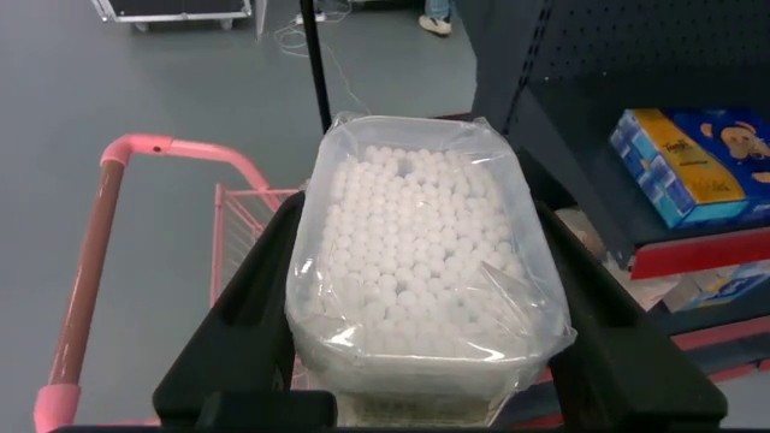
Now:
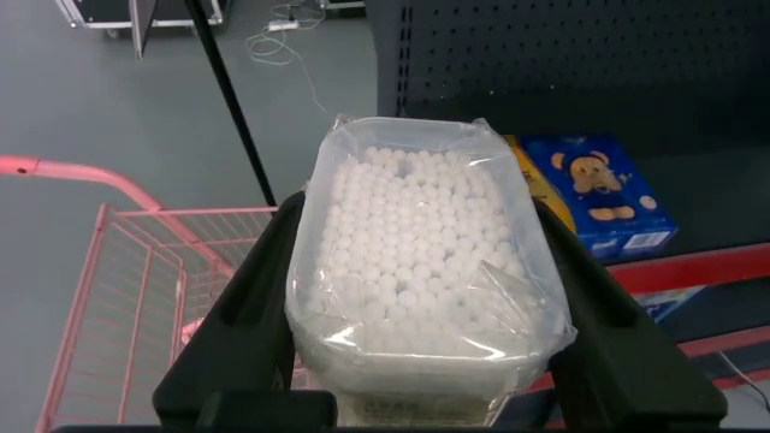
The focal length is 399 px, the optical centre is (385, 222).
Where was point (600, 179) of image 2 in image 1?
[752, 147]
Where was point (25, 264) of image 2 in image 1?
[77, 253]
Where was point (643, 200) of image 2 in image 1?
out of view
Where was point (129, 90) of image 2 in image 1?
[162, 83]
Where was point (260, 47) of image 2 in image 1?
[289, 40]
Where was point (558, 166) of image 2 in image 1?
[709, 135]
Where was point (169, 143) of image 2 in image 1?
[207, 135]
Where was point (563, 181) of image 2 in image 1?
[718, 148]
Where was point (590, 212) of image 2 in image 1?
[753, 175]
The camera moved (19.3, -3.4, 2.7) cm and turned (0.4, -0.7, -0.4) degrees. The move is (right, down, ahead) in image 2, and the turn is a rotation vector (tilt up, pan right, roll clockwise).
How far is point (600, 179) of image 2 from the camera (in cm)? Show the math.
In image 1: (752, 147)
Lens distortion: small
Corrected for the turn = (752, 147) rotated by (-0.4, 0.7, 0.4) degrees = (761, 152)
Disparity in x = 761 - 600 = 161 px
Pixels from centre = 761 - 385 = 376 px
Depth = (focal length * move right - pixels from centre * move ahead) / disparity = (399 * 19.3 - 376 * 2.7) / 161 = (7700.7 - 1015.2) / 161 = 6685.5 / 161 = 41.5 cm
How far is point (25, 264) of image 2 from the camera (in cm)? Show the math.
In image 1: (77, 253)
Lens distortion: small
Corrected for the turn = (77, 253) rotated by (-0.4, 0.7, 0.4) degrees = (84, 253)
Disparity in x = 84 - 25 = 59 px
Pixels from centre = 84 - 385 = -301 px
Depth = (focal length * move right - pixels from centre * move ahead) / disparity = (399 * 19.3 - (-301) * 2.7) / 59 = (7700.7 - (-812.7)) / 59 = 8513.4 / 59 = 144.3 cm
